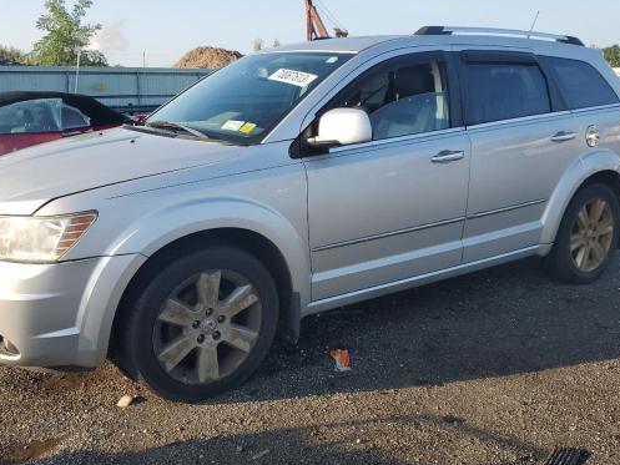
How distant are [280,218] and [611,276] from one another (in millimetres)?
3394

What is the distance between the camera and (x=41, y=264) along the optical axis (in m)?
2.87

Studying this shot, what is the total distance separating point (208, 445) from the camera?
9.82ft

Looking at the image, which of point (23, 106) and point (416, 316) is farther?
point (23, 106)

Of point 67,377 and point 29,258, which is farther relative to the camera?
point 67,377

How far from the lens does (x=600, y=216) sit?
525cm

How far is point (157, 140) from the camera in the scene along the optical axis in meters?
3.74

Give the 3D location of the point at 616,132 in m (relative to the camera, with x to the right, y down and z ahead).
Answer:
(2.32, -0.76, 5.21)

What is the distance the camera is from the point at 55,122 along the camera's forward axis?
783 cm

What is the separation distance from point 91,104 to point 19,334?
18.9ft

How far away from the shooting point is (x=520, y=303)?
4882mm

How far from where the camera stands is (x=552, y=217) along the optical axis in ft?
15.8

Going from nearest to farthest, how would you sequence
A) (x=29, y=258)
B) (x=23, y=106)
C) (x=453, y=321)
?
(x=29, y=258) → (x=453, y=321) → (x=23, y=106)

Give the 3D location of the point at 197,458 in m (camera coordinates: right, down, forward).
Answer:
(-0.49, 0.98, 2.90)

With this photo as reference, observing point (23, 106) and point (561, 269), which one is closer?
point (561, 269)

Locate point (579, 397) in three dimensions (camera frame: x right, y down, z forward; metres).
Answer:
(1.38, 0.84, 3.53)

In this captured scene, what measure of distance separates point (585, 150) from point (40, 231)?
12.6ft

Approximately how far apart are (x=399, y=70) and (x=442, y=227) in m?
0.99

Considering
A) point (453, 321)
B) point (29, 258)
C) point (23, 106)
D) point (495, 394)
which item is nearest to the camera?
point (29, 258)

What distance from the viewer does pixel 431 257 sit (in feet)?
13.6

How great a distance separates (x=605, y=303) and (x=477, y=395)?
1904 millimetres

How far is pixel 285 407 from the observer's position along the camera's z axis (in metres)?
3.34

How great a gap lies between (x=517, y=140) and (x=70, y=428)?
3.23m
